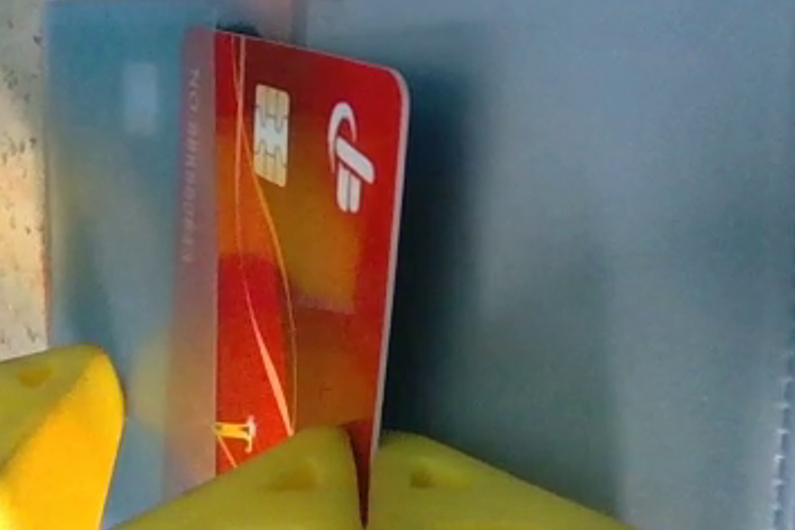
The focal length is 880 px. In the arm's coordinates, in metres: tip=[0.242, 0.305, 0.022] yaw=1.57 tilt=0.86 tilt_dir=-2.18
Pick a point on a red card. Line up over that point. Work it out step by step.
Red card: pixel (306, 261)
Spot straight below the gripper: (445, 451)
Offset right in the picture ≈ -0.007 m
Offset up in the picture ≈ 0.024 m
Picture right, in the arm's axes = (cos(yaw), sin(yaw)) = (cos(1.57), sin(1.57)) = (0.001, 1.000)
Picture up, in the arm's axes = (-sin(yaw), cos(yaw)) = (-1.000, 0.001)
Move = offset right * picture right + offset up * picture up = -0.007 * (0.001, 1.000) + 0.024 * (-1.000, 0.001) = (-0.024, -0.007) m
Goal = tip + move = (0.242, 0.305) + (-0.024, -0.007) = (0.218, 0.298) m
Distance to move = sqrt((-0.024)^2 + (-0.007)^2) = 0.025 m
Already lined up (within 0.02 m)? 0.025 >= 0.02, so no
